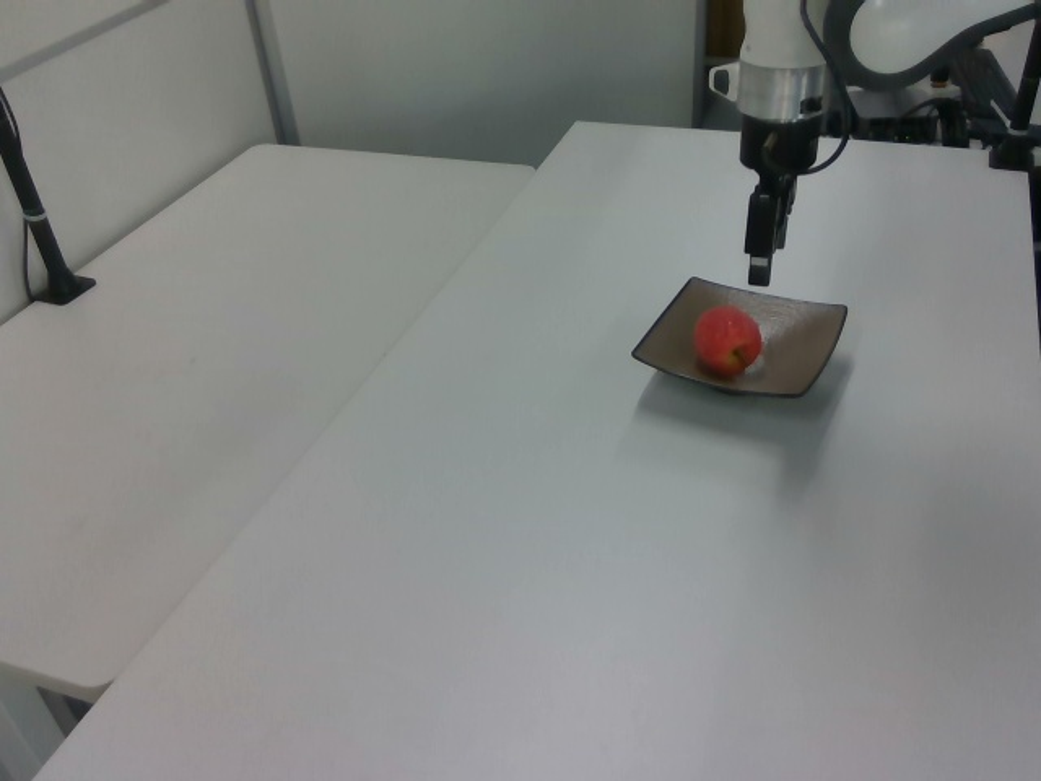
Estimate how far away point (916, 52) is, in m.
0.785
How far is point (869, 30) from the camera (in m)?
0.784
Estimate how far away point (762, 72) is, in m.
0.913
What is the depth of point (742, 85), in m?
0.939
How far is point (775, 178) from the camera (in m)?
0.965
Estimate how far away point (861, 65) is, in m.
0.803
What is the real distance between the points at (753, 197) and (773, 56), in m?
0.130
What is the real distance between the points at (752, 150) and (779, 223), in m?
0.078
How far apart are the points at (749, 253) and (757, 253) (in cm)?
0.8
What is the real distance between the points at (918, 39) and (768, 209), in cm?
21.3
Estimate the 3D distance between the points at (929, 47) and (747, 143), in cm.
21.3
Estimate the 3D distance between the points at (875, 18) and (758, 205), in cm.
21.5
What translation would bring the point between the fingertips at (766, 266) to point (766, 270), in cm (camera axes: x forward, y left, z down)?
-5.1, 1.3, 1.1
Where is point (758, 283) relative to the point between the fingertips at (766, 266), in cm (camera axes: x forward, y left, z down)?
-4.5, 2.0, 2.4
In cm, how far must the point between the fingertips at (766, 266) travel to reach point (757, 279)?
5.6
